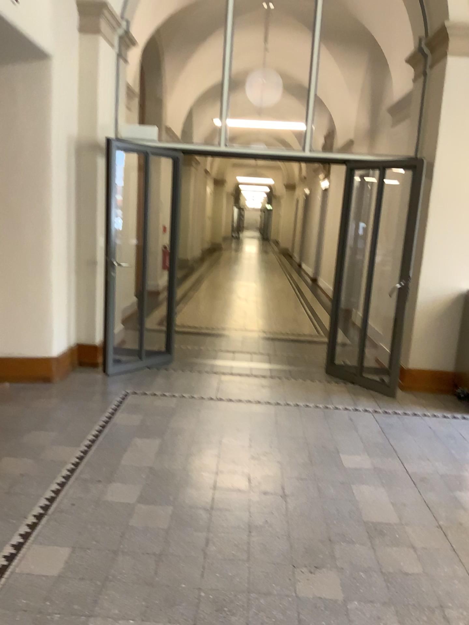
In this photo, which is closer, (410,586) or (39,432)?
(410,586)

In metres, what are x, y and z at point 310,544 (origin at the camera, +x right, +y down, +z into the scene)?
(0.37, 1.15, 2.52)

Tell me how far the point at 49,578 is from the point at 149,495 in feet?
2.45

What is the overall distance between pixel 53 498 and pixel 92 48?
388cm

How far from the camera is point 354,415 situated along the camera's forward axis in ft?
13.8

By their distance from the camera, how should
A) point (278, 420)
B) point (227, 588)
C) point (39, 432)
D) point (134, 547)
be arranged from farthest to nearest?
1. point (278, 420)
2. point (39, 432)
3. point (134, 547)
4. point (227, 588)

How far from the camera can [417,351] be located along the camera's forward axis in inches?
196

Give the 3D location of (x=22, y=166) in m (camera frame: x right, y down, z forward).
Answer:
(-1.72, -1.14, 4.25)

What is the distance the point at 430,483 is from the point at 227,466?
1.23 metres

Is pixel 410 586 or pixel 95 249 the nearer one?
pixel 410 586

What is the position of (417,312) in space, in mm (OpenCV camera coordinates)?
(1721, 64, 4883)

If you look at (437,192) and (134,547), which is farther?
(437,192)

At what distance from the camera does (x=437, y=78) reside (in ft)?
14.9

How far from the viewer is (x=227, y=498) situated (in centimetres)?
287

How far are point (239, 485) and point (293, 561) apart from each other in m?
0.68

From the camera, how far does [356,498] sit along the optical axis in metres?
2.96

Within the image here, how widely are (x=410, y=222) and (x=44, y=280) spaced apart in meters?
3.29

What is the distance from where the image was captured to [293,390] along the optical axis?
15.5 ft

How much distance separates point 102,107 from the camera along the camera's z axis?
4.87 meters

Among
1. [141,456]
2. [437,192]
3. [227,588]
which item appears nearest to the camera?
[227,588]

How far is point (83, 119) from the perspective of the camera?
15.5 feet

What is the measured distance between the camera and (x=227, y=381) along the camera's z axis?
4.87m

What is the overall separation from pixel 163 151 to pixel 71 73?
1.01 meters
